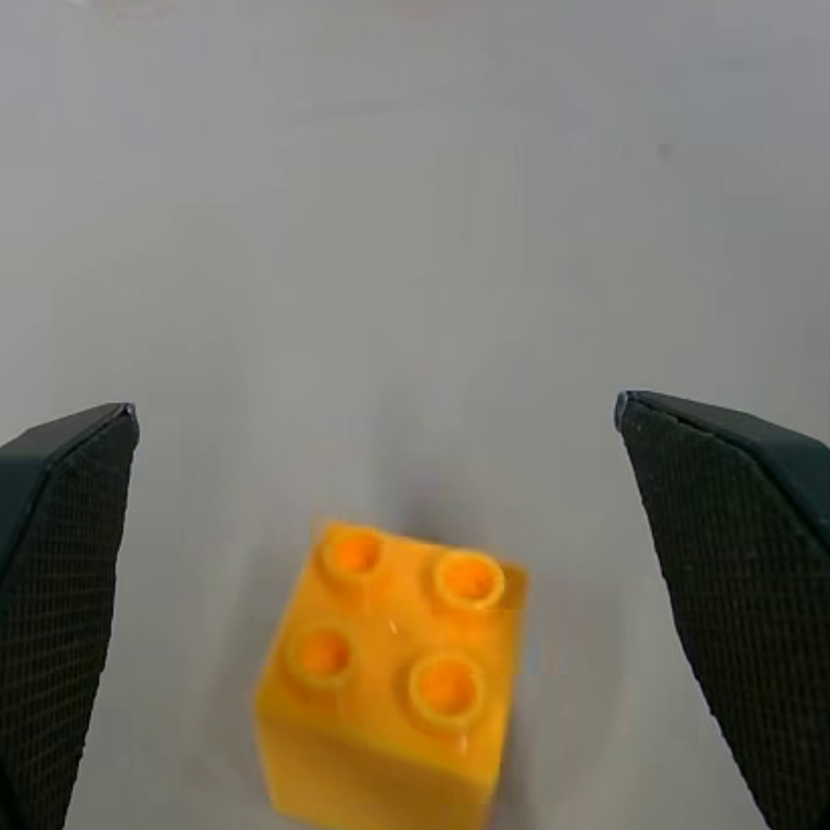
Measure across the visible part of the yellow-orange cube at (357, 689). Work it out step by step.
True size: about 3.6 cm
Opposite edges: (263, 668), (506, 722)
Size in the image = sqrt((506 - 263)^2 + (722 - 668)^2) = 249 px
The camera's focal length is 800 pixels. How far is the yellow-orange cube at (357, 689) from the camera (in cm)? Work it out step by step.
Depth = focal length * true size / size in the image = 800 * 3.6 / 249 = 11.6 cm
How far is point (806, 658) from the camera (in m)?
0.065
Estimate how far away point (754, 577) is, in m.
0.072
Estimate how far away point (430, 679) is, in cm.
11.6
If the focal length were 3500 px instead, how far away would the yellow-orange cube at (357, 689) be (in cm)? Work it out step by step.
Depth = focal length * true size / size in the image = 3500 * 3.6 / 249 = 50.6 cm
